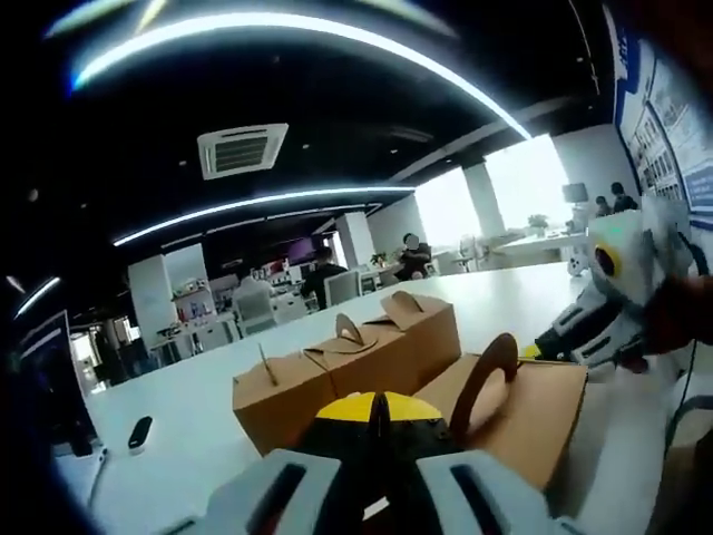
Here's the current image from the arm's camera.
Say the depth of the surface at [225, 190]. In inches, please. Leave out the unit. 106.9
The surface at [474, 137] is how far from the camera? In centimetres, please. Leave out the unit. 318.9
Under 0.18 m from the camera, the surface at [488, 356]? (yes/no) Yes.
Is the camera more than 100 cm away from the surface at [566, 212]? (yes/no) Yes.
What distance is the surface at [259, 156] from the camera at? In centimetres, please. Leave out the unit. 207.9
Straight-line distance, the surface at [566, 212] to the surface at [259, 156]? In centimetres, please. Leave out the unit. 469.2
